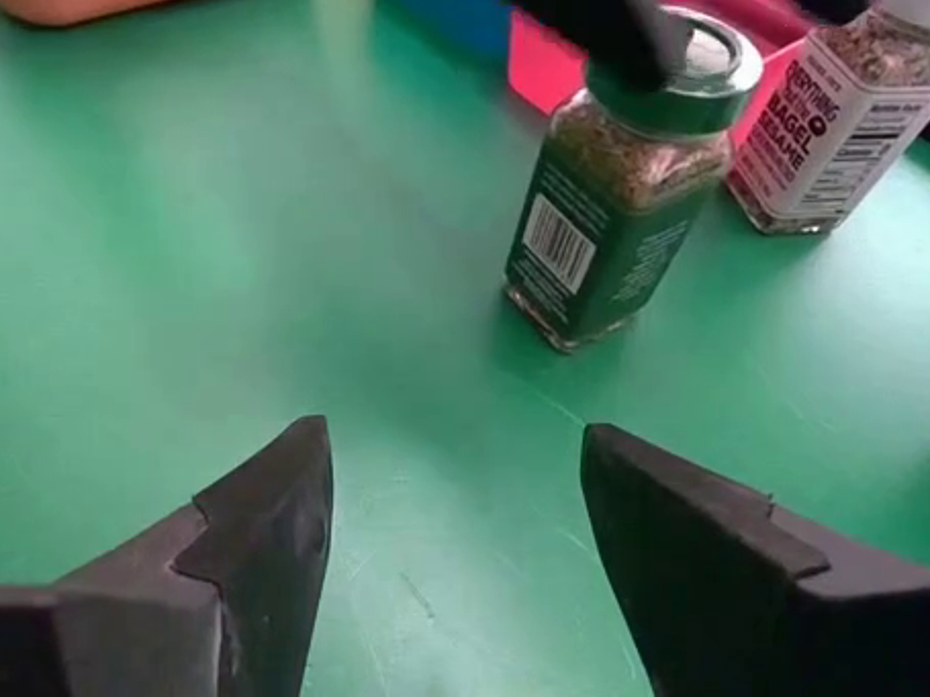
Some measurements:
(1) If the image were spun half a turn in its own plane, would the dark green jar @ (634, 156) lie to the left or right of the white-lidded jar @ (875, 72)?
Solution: right
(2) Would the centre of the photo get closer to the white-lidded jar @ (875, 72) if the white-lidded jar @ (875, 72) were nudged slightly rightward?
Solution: no
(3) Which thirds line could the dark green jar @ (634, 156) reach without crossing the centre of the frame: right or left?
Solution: right
